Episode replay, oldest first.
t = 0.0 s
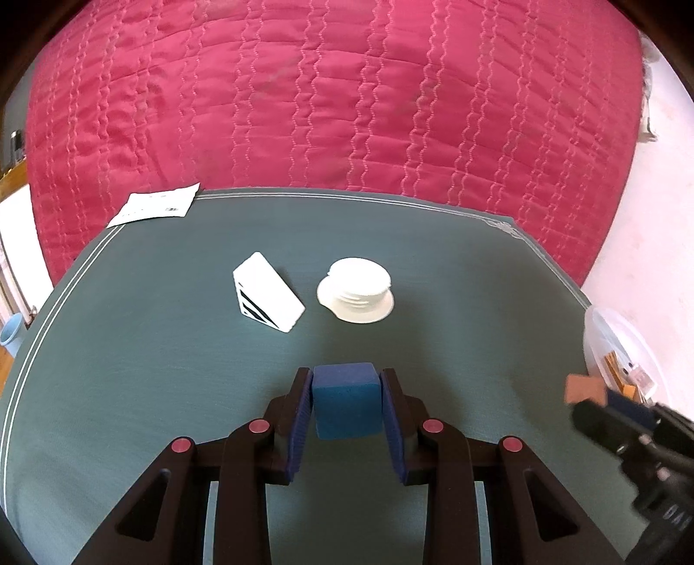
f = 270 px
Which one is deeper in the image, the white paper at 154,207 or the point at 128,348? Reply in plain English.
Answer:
Between the point at 128,348 and the white paper at 154,207, the one lying at greater depth is the white paper at 154,207.
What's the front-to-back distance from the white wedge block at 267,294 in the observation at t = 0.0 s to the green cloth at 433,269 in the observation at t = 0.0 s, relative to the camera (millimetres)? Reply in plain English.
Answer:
Relative to the white wedge block at 267,294 in the observation at t = 0.0 s, the green cloth at 433,269 in the observation at t = 0.0 s is further back by 102 mm.
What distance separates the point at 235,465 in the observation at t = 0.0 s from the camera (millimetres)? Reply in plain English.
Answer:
As far as I can tell, the point at 235,465 in the observation at t = 0.0 s is 61 mm from the camera.
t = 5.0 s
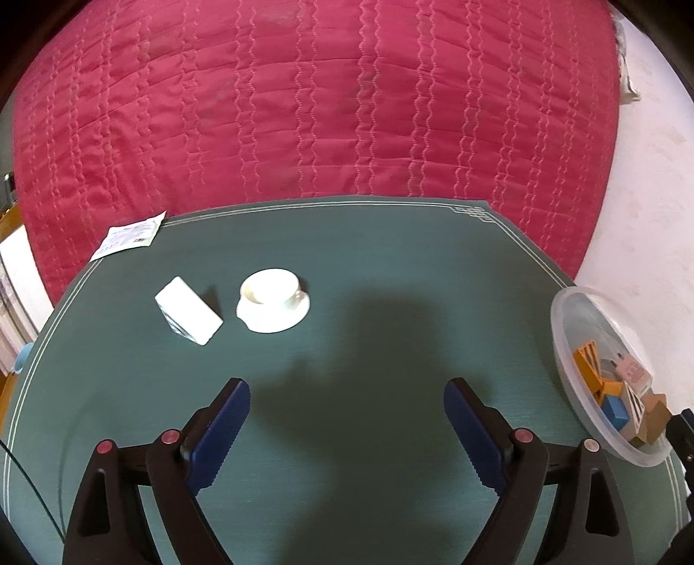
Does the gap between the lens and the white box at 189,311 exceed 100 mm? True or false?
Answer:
True.
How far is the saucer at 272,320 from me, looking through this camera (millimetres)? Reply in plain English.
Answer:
The saucer at 272,320 appears at a camera distance of 216 mm.
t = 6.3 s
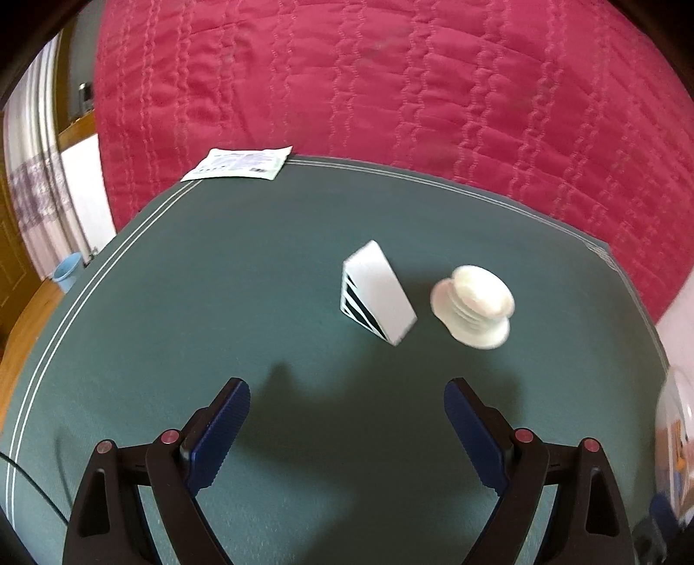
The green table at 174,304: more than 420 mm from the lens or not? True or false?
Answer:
False.
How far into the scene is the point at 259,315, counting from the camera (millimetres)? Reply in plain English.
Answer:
From the lens, the point at 259,315 is about 170 mm away.
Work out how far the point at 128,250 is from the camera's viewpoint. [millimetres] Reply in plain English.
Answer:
From the lens, the point at 128,250 is about 203 mm away.
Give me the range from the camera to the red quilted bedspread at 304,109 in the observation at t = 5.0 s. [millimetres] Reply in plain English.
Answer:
Along the camera's viewing axis, the red quilted bedspread at 304,109 in the observation at t = 5.0 s is 348 mm out.
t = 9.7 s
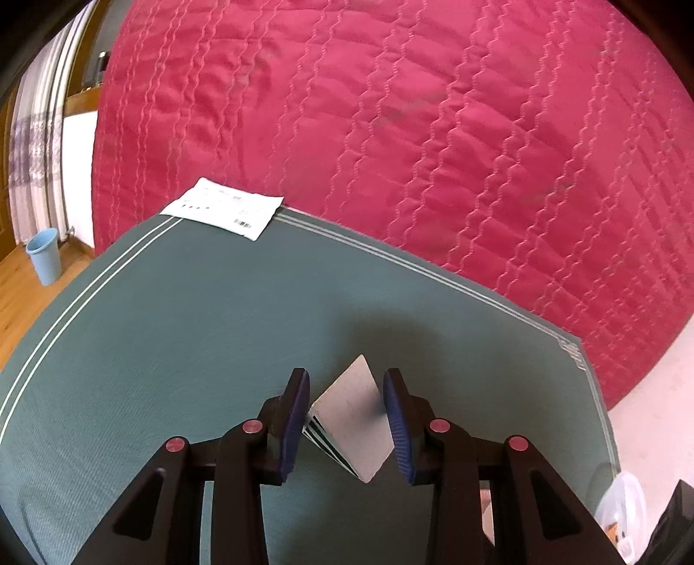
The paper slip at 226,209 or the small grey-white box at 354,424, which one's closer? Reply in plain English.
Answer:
For the small grey-white box at 354,424 versus the paper slip at 226,209, closer to the camera is the small grey-white box.
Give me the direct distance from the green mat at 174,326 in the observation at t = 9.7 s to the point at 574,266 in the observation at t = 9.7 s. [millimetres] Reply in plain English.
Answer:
Measured point to point, the green mat at 174,326 in the observation at t = 9.7 s and the point at 574,266 in the observation at t = 9.7 s are 565 mm apart.
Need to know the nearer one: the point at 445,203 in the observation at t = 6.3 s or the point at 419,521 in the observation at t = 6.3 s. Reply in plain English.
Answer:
In the comparison between the point at 445,203 in the observation at t = 6.3 s and the point at 419,521 in the observation at t = 6.3 s, the closer to the camera is the point at 419,521 in the observation at t = 6.3 s.
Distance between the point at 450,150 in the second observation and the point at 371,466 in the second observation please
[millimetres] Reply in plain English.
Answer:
Straight-line distance, the point at 450,150 in the second observation to the point at 371,466 in the second observation: 510 mm.
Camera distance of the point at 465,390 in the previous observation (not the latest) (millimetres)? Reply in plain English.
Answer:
The depth of the point at 465,390 in the previous observation (not the latest) is 91 mm.
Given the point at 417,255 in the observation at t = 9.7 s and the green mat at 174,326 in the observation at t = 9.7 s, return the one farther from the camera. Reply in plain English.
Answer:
Measured from the camera, the farther of the point at 417,255 in the observation at t = 9.7 s and the green mat at 174,326 in the observation at t = 9.7 s is the point at 417,255 in the observation at t = 9.7 s.
